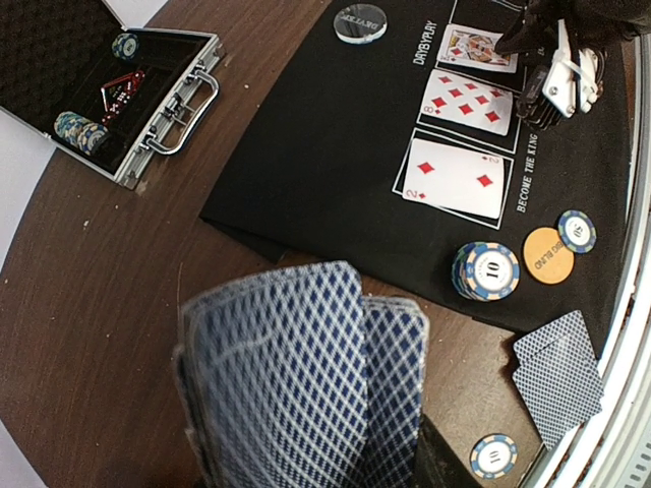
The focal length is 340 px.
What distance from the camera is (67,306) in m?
0.319

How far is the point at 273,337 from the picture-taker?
0.063m

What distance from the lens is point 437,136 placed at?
0.943 feet

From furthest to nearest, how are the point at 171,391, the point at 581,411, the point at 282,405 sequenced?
1. the point at 171,391
2. the point at 581,411
3. the point at 282,405

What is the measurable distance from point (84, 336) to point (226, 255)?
205mm

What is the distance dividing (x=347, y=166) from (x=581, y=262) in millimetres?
222

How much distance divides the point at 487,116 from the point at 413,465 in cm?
30.5

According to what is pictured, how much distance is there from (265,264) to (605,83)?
1.374 feet

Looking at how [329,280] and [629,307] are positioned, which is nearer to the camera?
[329,280]

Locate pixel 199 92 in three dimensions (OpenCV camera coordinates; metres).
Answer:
(-0.158, -0.188, 0.347)

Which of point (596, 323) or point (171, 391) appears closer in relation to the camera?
point (596, 323)

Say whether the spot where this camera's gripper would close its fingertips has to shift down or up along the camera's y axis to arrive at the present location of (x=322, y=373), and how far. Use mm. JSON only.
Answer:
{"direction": "up", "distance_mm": 27}

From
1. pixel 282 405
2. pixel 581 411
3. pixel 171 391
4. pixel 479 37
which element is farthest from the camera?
pixel 479 37

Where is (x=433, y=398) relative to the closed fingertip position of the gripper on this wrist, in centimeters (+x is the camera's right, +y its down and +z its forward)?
(7.6, 6.1, 15.1)

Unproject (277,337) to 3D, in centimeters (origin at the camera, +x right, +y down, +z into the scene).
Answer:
(-1.1, 1.6, 6.4)

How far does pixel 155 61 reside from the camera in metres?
0.359

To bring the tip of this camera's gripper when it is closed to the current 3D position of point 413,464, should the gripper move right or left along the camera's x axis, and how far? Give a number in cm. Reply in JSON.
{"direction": "right", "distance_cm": 1.8}

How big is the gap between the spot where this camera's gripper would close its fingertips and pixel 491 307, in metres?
0.197

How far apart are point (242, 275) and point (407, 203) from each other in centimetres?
15.3

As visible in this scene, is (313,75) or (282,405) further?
(313,75)

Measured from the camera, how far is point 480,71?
29.7 cm

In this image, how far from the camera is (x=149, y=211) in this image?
1.061 ft

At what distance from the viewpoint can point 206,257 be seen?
300mm

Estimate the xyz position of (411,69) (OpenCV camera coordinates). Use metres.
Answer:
(0.078, -0.188, 0.309)

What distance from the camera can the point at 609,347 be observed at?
0.739ft

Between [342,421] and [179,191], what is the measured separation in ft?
1.034

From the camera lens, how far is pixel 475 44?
30.4 cm
